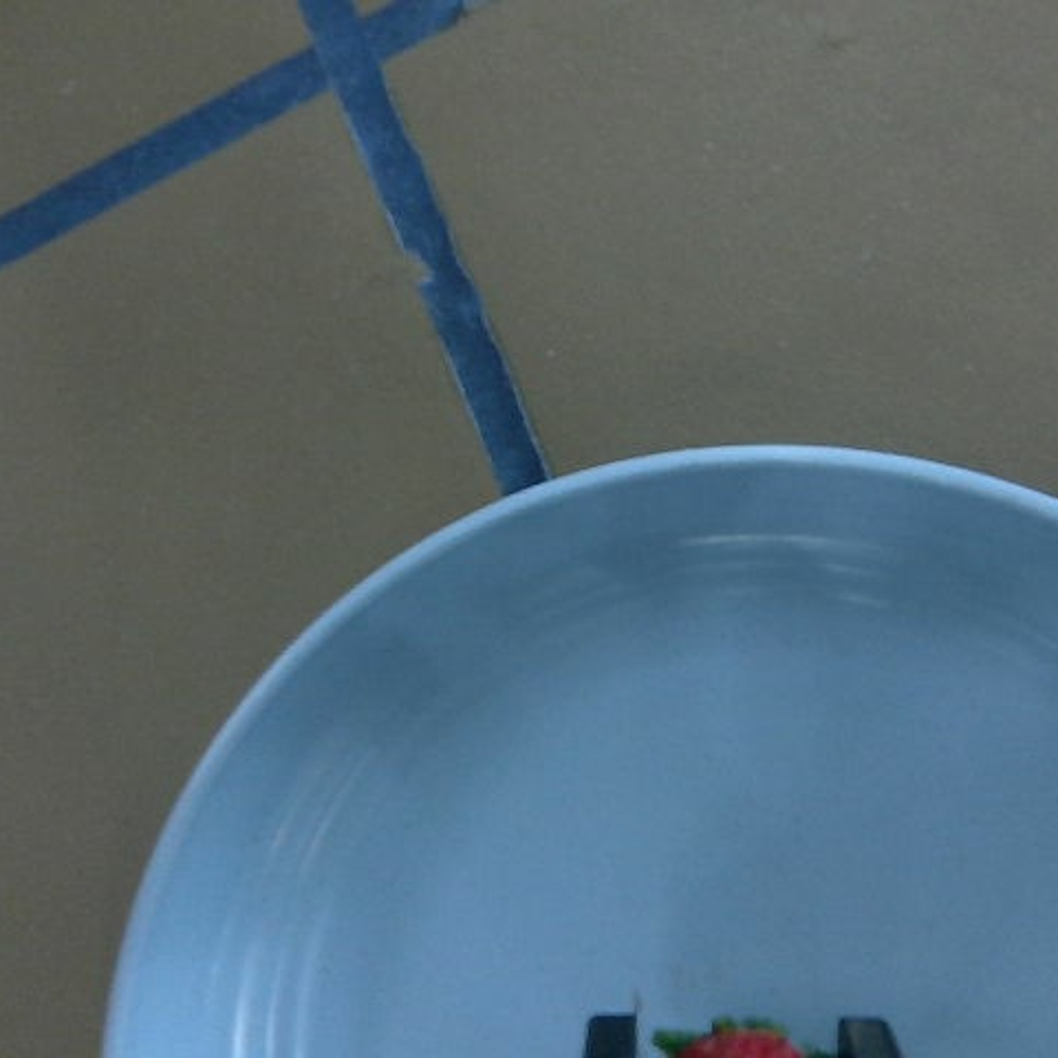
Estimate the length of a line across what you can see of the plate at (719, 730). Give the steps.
Actual span ≈ 9.0 cm
Edge pixels: (728, 450), (728, 1017)
Apparent span = 1017 − 450 = 567 px
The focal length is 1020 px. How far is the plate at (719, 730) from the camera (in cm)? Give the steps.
Depth = focal length × actual span / apparent span = 1020 × 9.0 / 567 = 16.2 cm
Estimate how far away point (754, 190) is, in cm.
17.5
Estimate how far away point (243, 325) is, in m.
0.189
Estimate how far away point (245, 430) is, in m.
0.187
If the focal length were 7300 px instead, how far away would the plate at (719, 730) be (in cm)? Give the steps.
Depth = focal length × actual span / apparent span = 7300 × 9.0 / 567 = 115.9 cm
